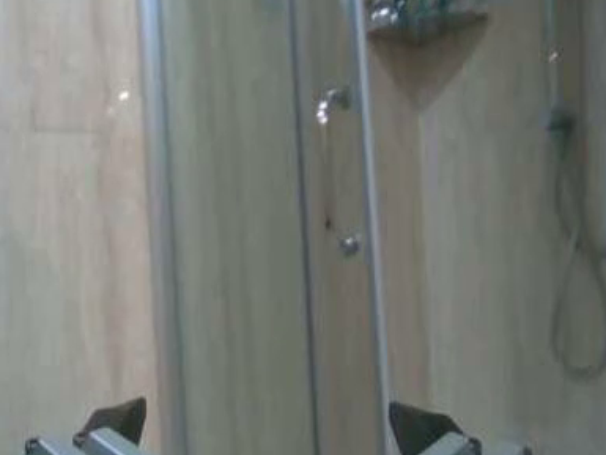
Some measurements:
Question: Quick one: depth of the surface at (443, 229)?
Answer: roughly 142.6cm

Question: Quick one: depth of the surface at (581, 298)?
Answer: roughly 120.5cm

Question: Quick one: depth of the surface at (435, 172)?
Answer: roughly 143.4cm

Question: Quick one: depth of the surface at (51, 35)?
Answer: roughly 79.1cm

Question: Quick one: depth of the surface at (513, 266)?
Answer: roughly 130.1cm

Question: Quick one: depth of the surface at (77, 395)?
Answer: roughly 80.5cm

